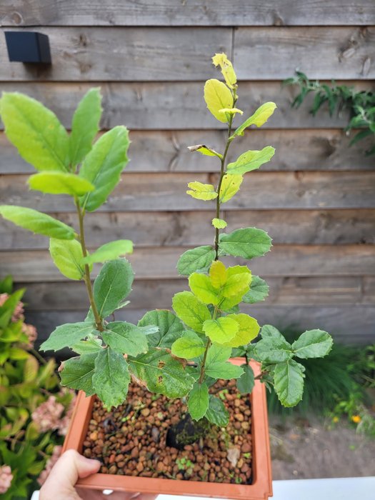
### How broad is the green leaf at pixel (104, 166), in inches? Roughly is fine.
Looks like 1 inch.

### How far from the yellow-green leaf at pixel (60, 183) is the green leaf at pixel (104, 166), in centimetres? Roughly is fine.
Close to 4 centimetres.

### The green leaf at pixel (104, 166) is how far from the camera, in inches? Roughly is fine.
Maybe 14 inches.

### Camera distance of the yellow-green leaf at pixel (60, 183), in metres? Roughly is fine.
Somewhere near 0.33 metres.

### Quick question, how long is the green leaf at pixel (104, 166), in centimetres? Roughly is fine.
It's 6 centimetres long.

